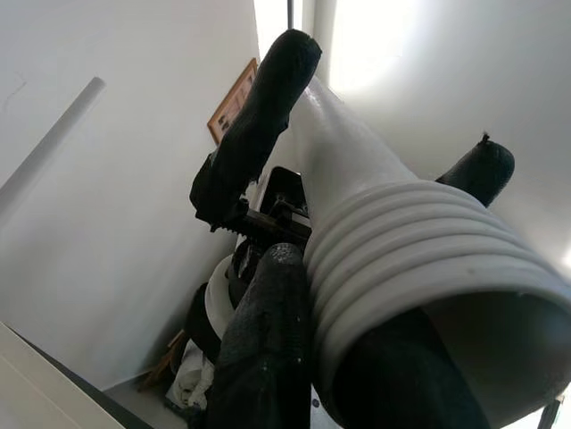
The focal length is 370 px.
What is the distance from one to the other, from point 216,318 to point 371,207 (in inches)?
5.20

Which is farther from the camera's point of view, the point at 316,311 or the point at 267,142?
the point at 267,142

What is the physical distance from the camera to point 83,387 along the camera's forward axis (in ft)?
1.59

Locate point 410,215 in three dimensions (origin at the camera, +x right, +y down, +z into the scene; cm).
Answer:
(2.2, 0.0, 6.6)

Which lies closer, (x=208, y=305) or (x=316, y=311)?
(x=316, y=311)

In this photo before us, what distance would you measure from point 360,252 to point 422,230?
0.037 feet

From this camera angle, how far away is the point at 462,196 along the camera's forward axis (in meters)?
0.07

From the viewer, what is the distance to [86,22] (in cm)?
78.8

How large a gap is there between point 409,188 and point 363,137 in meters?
0.06

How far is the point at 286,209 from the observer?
158mm

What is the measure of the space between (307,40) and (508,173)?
0.318 feet

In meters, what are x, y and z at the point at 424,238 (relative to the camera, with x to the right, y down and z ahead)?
(0.024, 0.004, 0.063)

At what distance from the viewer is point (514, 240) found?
0.215ft

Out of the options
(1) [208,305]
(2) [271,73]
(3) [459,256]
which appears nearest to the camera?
(3) [459,256]

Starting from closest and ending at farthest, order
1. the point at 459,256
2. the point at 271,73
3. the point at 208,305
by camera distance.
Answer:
the point at 459,256 < the point at 271,73 < the point at 208,305

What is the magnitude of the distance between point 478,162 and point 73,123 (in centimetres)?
90.1

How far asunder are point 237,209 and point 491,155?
0.10m

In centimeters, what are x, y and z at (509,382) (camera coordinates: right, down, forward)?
(4.6, 3.4, 7.4)

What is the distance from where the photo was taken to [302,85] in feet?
0.35

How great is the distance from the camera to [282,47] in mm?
102

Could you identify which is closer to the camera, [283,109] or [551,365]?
[551,365]

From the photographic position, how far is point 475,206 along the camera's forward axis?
71mm

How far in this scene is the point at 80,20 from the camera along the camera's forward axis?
781 millimetres
